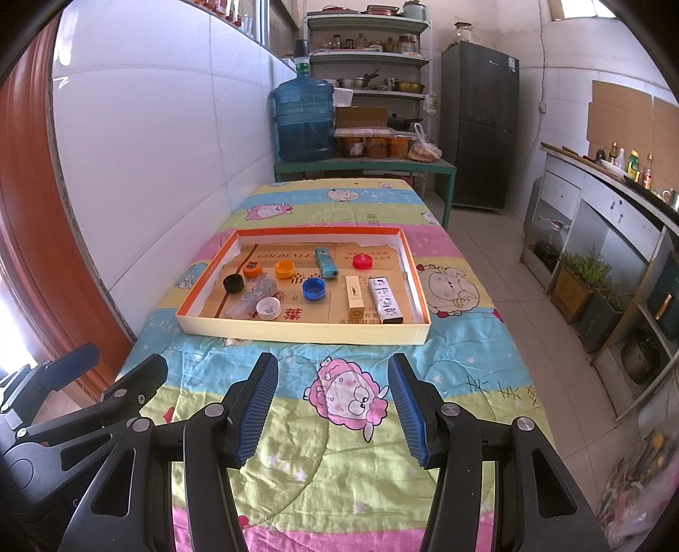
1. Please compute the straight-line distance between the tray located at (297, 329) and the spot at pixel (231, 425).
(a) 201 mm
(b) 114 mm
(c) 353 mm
(a) 201 mm
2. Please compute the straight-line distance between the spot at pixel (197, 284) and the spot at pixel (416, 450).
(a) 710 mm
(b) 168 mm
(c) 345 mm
(c) 345 mm
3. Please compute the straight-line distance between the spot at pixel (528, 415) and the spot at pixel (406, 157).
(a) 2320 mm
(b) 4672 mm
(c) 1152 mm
(c) 1152 mm
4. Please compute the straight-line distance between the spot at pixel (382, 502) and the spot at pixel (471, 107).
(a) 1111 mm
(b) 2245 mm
(b) 2245 mm
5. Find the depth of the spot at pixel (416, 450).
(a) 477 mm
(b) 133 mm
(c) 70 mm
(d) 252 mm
(c) 70 mm
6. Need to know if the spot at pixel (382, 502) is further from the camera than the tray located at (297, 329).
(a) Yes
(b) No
(b) No
